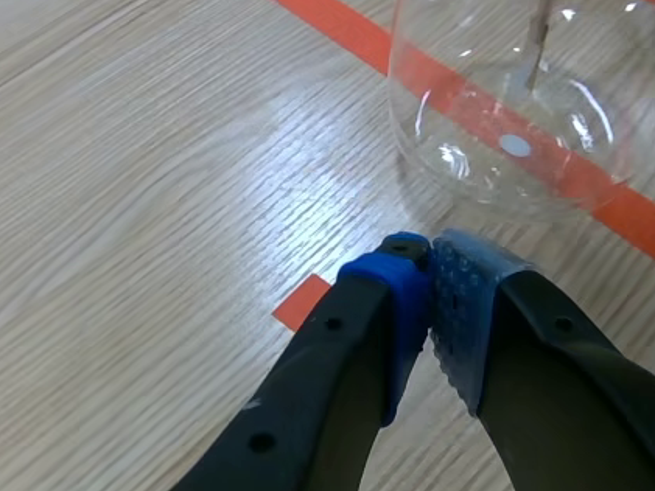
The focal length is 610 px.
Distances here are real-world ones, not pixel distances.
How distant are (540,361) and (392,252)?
1.76 inches

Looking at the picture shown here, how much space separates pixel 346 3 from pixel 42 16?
0.14 metres

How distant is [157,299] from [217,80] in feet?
0.32

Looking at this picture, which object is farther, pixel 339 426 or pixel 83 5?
pixel 83 5

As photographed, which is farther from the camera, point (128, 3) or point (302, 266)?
point (128, 3)

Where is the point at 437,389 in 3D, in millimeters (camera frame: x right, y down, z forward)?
(33, 43, 182)

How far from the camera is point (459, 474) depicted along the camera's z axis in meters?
0.17

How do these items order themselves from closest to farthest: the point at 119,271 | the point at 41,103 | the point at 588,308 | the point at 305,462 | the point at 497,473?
the point at 305,462 < the point at 497,473 < the point at 588,308 < the point at 119,271 < the point at 41,103

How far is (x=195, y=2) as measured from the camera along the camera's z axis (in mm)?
280

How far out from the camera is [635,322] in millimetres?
185

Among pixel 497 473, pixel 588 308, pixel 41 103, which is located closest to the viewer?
pixel 497 473

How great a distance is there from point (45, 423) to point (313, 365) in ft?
0.44

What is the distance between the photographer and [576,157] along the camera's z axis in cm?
21.3

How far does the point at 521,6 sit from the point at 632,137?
99 mm

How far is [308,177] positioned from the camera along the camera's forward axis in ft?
0.74

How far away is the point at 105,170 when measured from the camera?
0.774ft

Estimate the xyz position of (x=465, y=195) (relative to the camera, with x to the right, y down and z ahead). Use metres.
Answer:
(0.049, -0.018, 0.211)

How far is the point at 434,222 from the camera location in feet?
0.69

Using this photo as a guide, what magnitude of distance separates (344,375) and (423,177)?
0.459 ft

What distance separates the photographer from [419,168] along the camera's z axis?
21.8 cm

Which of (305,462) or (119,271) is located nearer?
(305,462)

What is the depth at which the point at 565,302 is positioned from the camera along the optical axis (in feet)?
0.34

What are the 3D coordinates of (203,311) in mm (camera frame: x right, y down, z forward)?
(-40, 21, 203)
